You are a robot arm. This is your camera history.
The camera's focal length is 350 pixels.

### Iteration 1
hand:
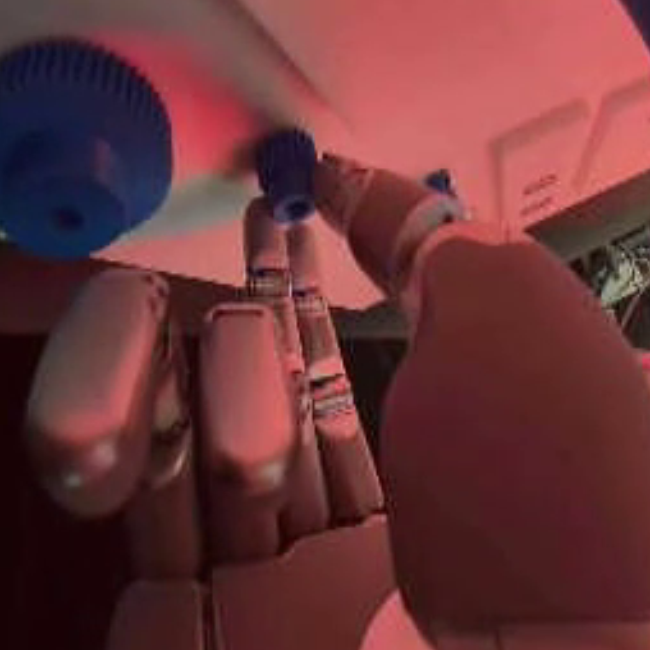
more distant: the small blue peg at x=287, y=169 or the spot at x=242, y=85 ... small blue peg at x=287, y=169

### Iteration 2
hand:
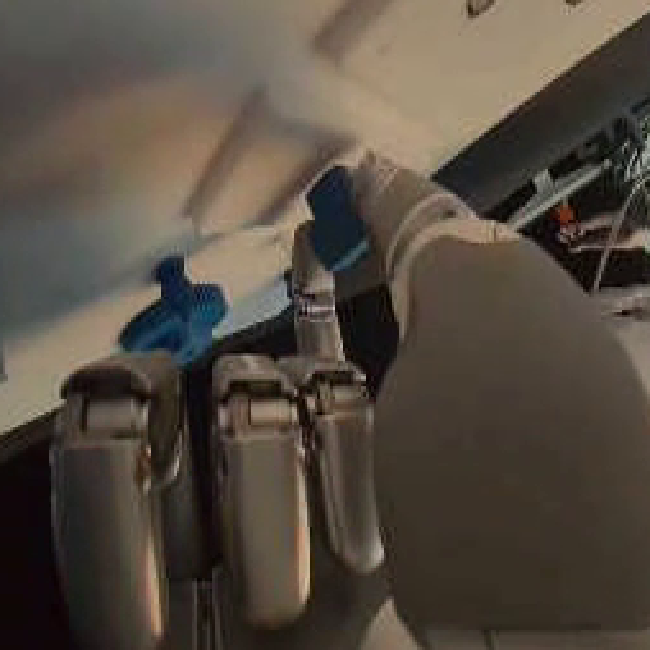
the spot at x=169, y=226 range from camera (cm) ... 11
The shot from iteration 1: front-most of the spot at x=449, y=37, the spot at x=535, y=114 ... spot at x=449, y=37
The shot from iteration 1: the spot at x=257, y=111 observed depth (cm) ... 10
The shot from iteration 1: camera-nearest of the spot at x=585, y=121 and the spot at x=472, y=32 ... spot at x=472, y=32
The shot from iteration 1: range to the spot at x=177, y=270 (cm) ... 17
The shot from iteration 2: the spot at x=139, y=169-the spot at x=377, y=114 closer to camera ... spot at x=139, y=169
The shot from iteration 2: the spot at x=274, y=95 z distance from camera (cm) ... 8
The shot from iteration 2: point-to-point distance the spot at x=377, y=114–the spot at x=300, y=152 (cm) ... 3
